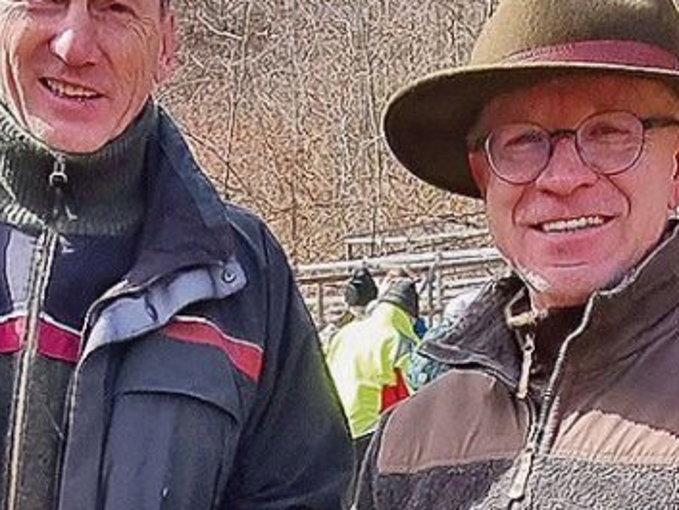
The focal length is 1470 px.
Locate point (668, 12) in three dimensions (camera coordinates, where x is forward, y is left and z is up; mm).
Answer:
(1687, -379, 279)

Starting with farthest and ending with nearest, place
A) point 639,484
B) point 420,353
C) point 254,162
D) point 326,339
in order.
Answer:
1. point 254,162
2. point 326,339
3. point 420,353
4. point 639,484

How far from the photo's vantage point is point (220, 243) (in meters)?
1.96

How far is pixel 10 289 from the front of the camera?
1906 millimetres

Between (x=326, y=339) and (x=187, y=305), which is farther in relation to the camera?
(x=326, y=339)

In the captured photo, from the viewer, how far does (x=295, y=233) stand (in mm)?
20375

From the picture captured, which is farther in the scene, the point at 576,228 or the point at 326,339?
the point at 326,339

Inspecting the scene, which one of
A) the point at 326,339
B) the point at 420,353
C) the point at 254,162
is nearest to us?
the point at 420,353

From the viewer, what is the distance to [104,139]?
6.25 ft

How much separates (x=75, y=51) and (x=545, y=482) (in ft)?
2.54

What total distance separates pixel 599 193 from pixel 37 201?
2.50 ft

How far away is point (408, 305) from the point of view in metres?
7.36

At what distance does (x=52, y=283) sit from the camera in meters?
1.90

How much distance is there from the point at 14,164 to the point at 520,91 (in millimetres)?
689

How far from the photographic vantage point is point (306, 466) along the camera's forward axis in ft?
6.64

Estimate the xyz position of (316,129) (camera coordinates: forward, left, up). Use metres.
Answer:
(21.29, 0.33, 1.81)

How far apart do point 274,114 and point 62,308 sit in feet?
65.4

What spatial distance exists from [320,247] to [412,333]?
13062 mm

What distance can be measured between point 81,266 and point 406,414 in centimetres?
47

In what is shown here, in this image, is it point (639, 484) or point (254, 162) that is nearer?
point (639, 484)

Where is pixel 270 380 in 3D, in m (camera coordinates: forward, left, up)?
(2.02, 0.10, -0.17)

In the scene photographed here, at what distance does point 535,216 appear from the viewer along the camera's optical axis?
1637 millimetres

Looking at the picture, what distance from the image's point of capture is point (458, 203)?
19716mm
